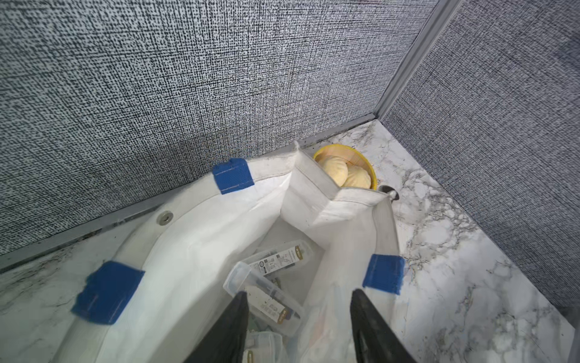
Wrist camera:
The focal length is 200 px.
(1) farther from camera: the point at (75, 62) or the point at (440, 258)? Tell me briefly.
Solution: Farther: the point at (440, 258)
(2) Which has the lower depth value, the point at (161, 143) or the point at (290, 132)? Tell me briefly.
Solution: The point at (161, 143), by the look of it.
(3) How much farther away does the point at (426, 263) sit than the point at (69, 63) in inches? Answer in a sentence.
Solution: Depth difference is 9.8 in.
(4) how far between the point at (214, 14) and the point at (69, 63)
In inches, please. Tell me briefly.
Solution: Roughly 6.7 in in a straight line.
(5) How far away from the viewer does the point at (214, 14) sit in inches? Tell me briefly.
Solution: 10.4 in from the camera.
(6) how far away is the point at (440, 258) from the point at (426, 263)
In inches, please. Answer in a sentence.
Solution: That's roughly 1.8 in.
